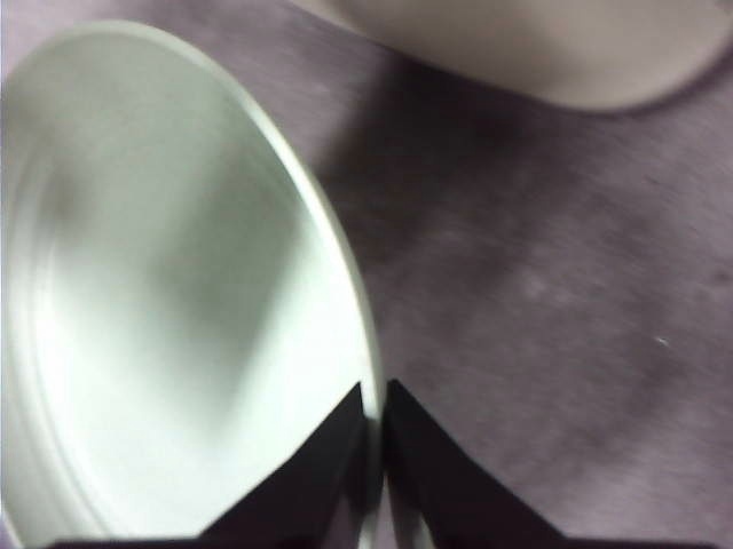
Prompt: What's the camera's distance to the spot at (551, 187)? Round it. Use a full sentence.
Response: The z-distance from the camera to the spot at (551, 187) is 22 cm.

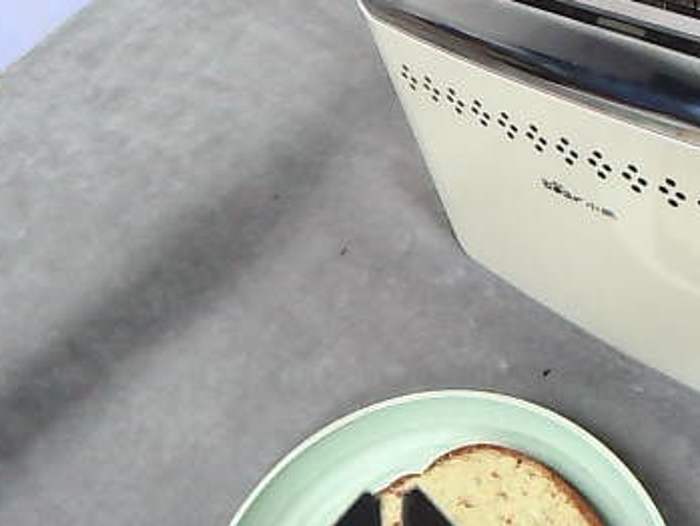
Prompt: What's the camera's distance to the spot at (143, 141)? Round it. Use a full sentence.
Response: The z-distance from the camera to the spot at (143, 141) is 65 cm.

